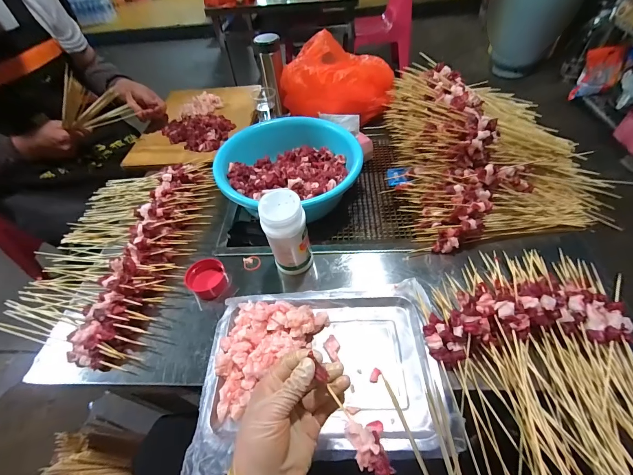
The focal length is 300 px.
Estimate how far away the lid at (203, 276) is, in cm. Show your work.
Endpoints: (184, 279), (228, 279)
Actual span ≈ 7.7 cm
Span in the image = 228 − 184 = 44 px
Depth = focal length × actual span / span in the image = 300 × 7.7 / 44 = 52.5 cm
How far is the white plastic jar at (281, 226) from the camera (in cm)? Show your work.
Endpoints: (277, 188), (293, 275)
Actual span ≈ 13.8 cm
Span in the image = √((293 − 277)² + (275 − 188)²) = 88 px
Depth = focal length × actual span / span in the image = 300 × 13.8 / 88 = 47.0 cm
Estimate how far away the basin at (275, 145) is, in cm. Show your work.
Endpoints: (212, 167), (362, 167)
Actual span ≈ 31.9 cm
Span in the image = 362 − 212 = 150 px
Depth = focal length × actual span / span in the image = 300 × 31.9 / 150 = 63.8 cm
